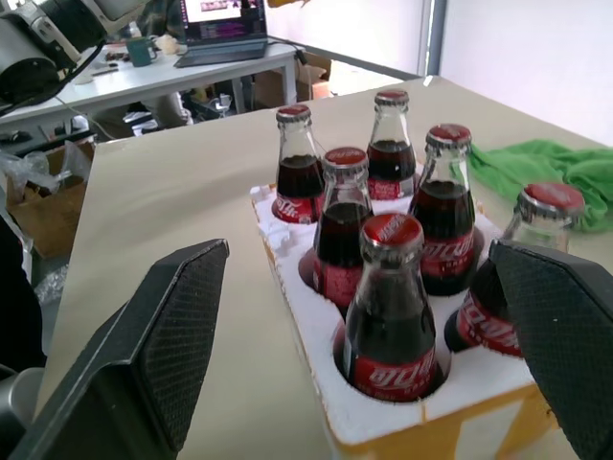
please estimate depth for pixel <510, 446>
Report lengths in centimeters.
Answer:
23.2
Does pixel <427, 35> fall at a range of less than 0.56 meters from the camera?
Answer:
no
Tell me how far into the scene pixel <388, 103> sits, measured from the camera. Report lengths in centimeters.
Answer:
31.5
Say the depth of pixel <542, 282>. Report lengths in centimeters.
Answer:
8.0
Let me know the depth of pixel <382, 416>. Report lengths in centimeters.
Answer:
17.7
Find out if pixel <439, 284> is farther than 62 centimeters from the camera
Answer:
no
